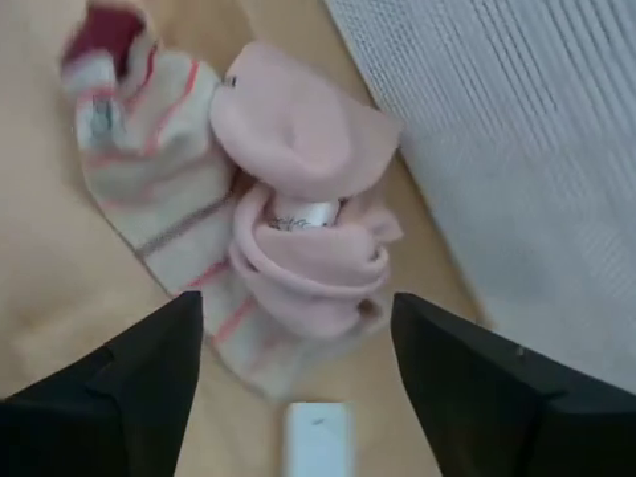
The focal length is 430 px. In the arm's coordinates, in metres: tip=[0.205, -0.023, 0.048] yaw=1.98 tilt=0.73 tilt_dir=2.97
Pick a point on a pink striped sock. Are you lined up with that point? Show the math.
Pink striped sock: pixel (175, 207)
Where the gripper would land if it went straight down: (209, 319)
Gap right in the picture ≈ -0.018 m
Gap up in the picture ≈ 0.042 m
Picture right, in the arm's axes = (cos(yaw), sin(yaw)) = (cos(1.98), sin(1.98)) = (-0.398, 0.917)
Picture up, in the arm's axes = (-sin(yaw), cos(yaw)) = (-0.917, -0.398)
Move = gap right · picture right + gap up · picture up = -0.018 · (-0.398, 0.917) + 0.042 · (-0.917, -0.398) = (-0.031, -0.033) m
Goal = tip + move = (0.205, -0.023) + (-0.031, -0.033) = (0.174, -0.056) m
Length of the move = √((-0.031)² + (-0.033)²) = 0.045 m
Lined up (within 0.02 m)? 0.045 ≥ 0.02, so no
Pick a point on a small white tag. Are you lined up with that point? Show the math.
Small white tag: pixel (313, 437)
Where the gripper would land if it went straight down: (209, 319)
Gap right in the picture ≈ 0.050 m
Gap up in the picture ≈ -0.049 m
Picture right, in the arm's axes = (cos(yaw), sin(yaw)) = (cos(1.98), sin(1.98)) = (-0.398, 0.917)
Picture up, in the arm's axes = (-sin(yaw), cos(yaw)) = (-0.917, -0.398)
Move = gap right · picture right + gap up · picture up = 0.050 · (-0.398, 0.917) + (-0.049) · (-0.917, -0.398) = (0.025, 0.065) m
Goal = tip + move = (0.205, -0.023) + (0.025, 0.065) = (0.230, 0.042) m
Length of the move = √(0.025² + 0.065²) = 0.070 m
Lined up (within 0.02 m)? 0.070 ≥ 0.02, so no
